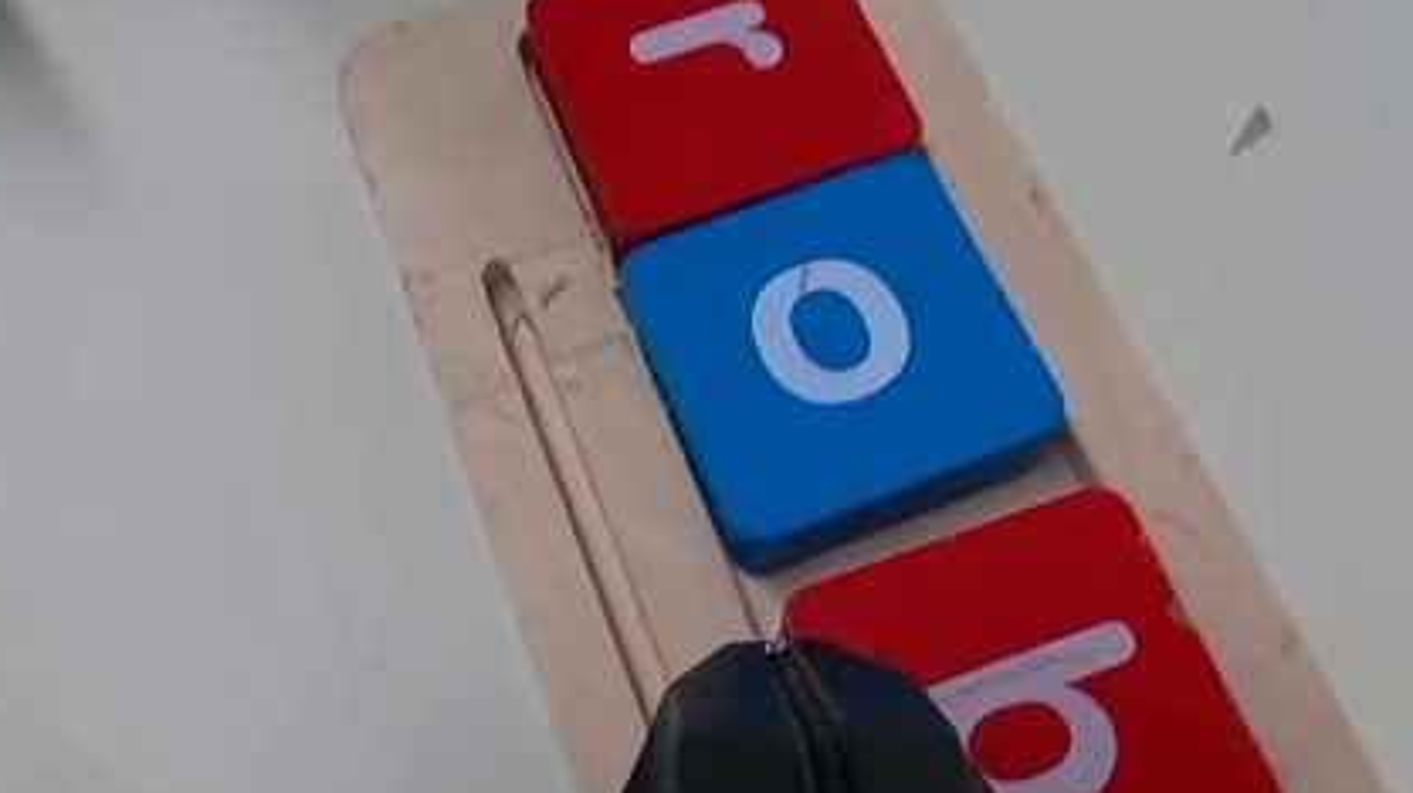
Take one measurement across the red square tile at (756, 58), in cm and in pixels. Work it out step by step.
True span ≈ 3.4 cm
Edges: (560, 128), (867, 19)
Apparent span = √((867 − 560)² + (128 − 19)²) = 326 px
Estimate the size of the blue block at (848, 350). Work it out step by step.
True span ≈ 3.3 cm
Edges: (677, 422), (999, 288)
Apparent span = √((999 − 677)² + (422 − 288)²) = 349 px
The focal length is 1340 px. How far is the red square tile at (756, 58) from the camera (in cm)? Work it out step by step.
Distance = focal length × true span ÷ apparent span = 1340 × 3.4 ÷ 326 = 14.0 cm
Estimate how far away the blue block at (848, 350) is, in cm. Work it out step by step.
Distance = focal length × true span ÷ apparent span = 1340 × 3.3 ÷ 349 = 12.7 cm
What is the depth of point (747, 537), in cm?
11.8
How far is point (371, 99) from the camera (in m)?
0.143
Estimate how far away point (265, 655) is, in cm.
12.9
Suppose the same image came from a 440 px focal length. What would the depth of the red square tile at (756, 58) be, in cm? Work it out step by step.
Distance = focal length × true span ÷ apparent span = 440 × 3.4 ÷ 326 = 4.6 cm
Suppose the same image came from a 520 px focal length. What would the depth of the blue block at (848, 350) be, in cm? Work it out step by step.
Distance = focal length × true span ÷ apparent span = 520 × 3.3 ÷ 349 = 4.9 cm
